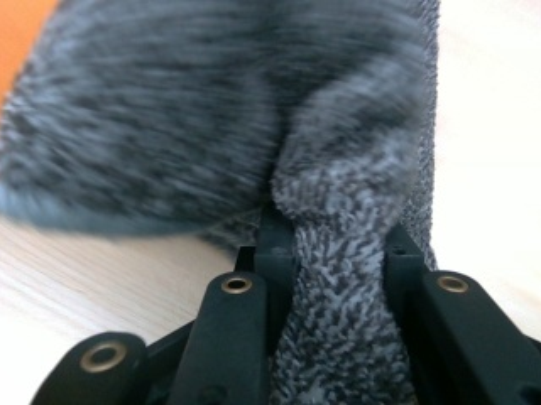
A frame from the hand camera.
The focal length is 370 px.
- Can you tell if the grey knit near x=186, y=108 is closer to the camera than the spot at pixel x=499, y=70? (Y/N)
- Y.
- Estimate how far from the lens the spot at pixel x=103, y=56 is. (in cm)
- 7.7 cm.
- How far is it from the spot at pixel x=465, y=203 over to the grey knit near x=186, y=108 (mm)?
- 143 mm.
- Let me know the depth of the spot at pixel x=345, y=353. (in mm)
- 70 mm.
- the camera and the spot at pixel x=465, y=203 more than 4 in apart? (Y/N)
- Y.
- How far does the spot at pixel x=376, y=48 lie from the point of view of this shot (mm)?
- 76 mm.
